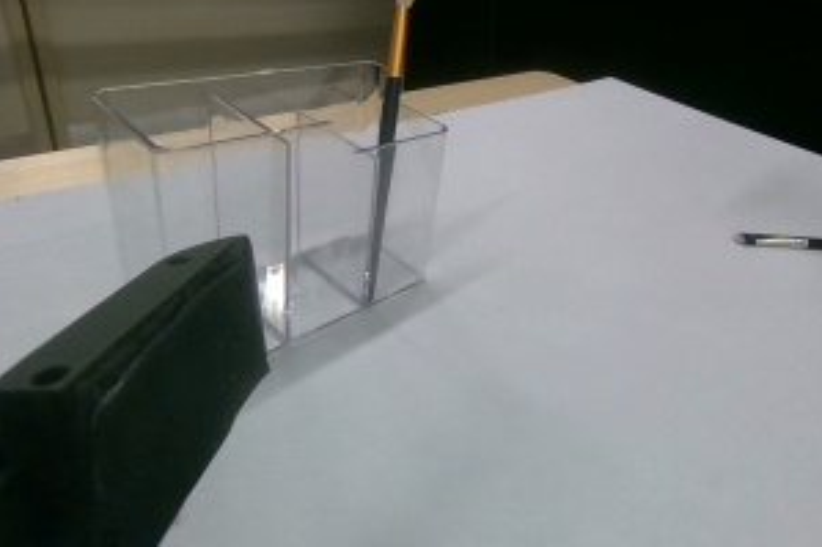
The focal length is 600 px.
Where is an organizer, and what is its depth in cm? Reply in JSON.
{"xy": [243, 155], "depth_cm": 20.4}
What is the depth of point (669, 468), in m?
0.24
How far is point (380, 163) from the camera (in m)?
0.25
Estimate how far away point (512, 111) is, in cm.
57.4
